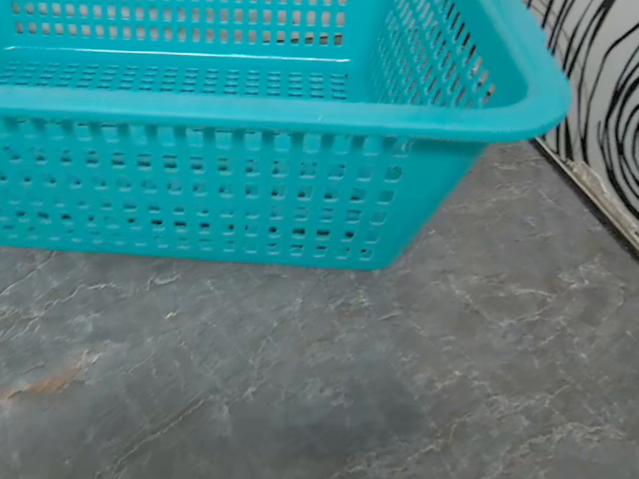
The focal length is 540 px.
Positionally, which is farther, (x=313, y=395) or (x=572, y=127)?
(x=572, y=127)

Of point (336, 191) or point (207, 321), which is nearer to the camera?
point (336, 191)

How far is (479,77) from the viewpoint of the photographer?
0.788ft

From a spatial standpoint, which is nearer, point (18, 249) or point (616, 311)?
point (18, 249)

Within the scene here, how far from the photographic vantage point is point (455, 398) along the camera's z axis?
235mm

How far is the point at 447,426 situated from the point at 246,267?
0.110 m

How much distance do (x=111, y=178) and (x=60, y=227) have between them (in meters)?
0.051

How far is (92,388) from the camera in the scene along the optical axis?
0.697 feet

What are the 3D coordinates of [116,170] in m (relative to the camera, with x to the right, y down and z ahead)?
(-0.082, -0.026, 0.203)

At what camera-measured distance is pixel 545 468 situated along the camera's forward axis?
222 mm

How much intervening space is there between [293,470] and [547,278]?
158 mm

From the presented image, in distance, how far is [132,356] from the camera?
8.89 inches

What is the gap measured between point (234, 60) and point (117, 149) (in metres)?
0.221

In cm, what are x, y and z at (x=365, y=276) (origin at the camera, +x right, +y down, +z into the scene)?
(2.0, 1.6, 27.3)

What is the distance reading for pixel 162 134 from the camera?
186 millimetres

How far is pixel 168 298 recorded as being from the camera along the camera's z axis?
0.248 meters

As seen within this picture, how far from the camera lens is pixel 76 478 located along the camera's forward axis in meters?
0.189
